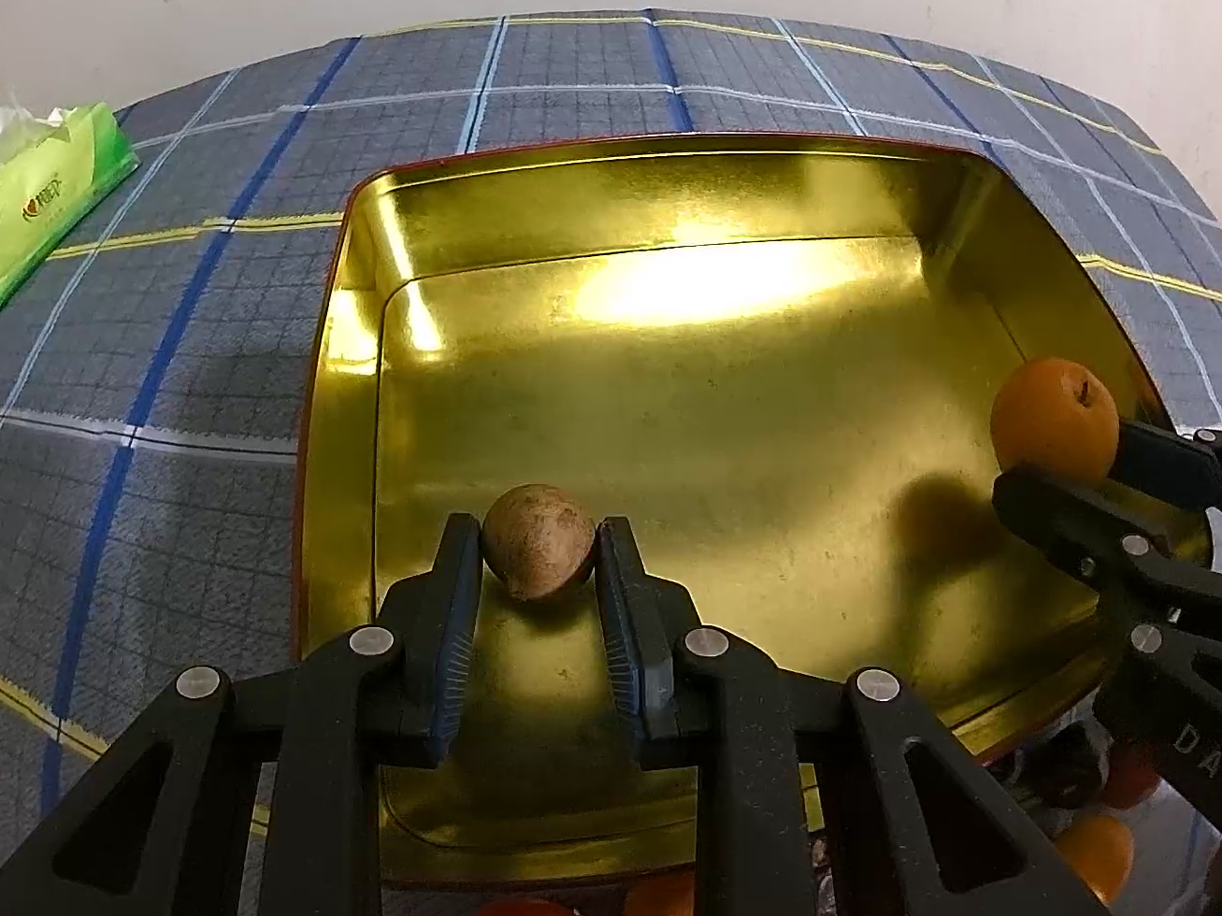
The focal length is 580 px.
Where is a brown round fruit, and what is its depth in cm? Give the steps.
Position in the image: (534, 536)
Opposite edges: (502, 496), (572, 582)
Span in the image = √((572 − 502)² + (582 − 496)²) = 111 px
Physical span ≈ 2.3 cm
Distance = focal length × physical span / span in the image = 580 × 2.3 / 111 = 12.0 cm
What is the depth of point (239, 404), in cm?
17.7
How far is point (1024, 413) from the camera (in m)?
0.107
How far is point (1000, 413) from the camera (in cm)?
11.8
